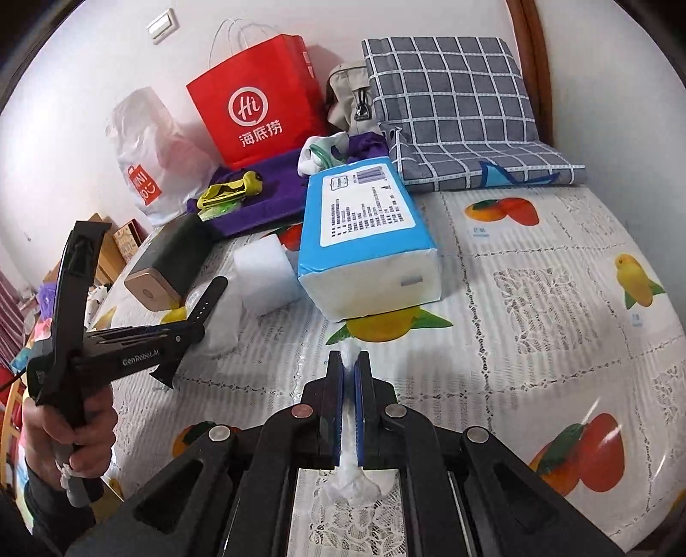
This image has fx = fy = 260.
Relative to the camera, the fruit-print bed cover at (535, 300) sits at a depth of 0.161 m.
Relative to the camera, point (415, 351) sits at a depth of 0.165 m.
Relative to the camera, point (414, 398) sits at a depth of 0.145 m.
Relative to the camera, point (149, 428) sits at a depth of 0.169 m.
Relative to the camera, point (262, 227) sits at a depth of 0.334 m.
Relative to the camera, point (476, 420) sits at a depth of 0.125 m.
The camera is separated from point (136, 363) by 0.124 m.
